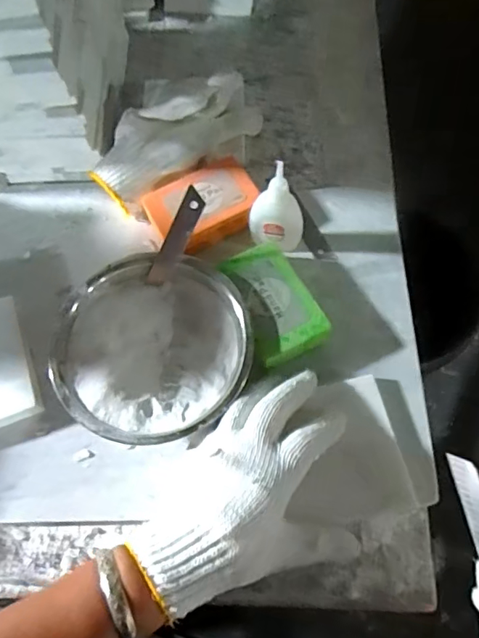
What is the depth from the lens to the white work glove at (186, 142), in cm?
48.5
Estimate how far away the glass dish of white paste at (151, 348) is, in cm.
40.8
